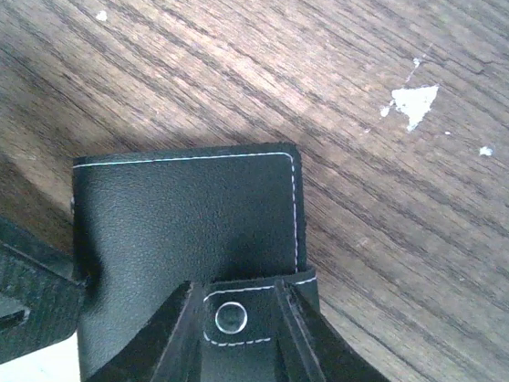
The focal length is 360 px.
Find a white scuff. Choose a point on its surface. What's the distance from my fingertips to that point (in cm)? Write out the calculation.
Where the fingertips would meet: pixel (237, 303), depth ≈ 9.5 cm
White scuff: pixel (412, 101), depth ≈ 13.0 cm
Forward = object depth - fingertip depth = 13.0 - 9.5 = 3.5 cm
Right of the fingertips ≈ 6.5 cm
Down from the fingertips ≈ -6.1 cm
Distance = sqrt(forward^2 + right^2 + down^2) = sqrt(3.5^2 + 6.5^2 + (-6.1)^2) = 9.6 cm
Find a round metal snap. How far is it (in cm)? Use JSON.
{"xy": [230, 315], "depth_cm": 10.2}
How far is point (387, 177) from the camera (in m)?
0.129
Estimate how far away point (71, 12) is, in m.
0.137
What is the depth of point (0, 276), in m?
0.091
